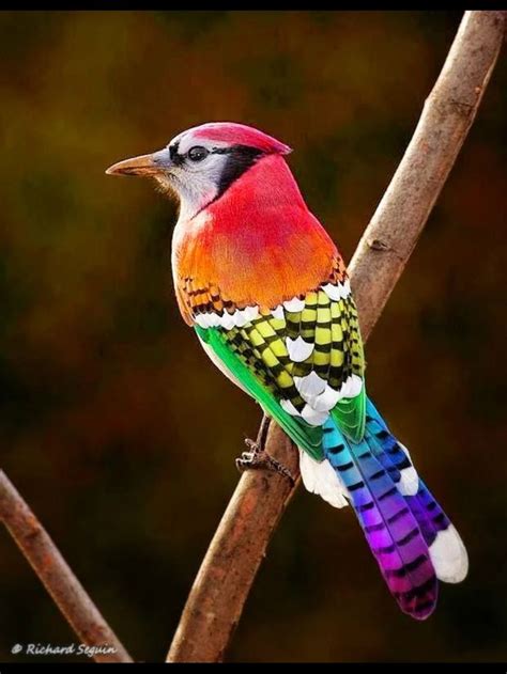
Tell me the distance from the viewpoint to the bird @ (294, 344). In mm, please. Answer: 649 mm.
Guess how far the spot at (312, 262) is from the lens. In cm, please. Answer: 66.9 cm.
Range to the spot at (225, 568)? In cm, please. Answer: 66.8 cm.
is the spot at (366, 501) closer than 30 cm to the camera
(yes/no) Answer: No.
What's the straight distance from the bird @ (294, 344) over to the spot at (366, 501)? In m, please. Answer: 0.072 m.
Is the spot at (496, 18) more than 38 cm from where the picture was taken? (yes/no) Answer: Yes.
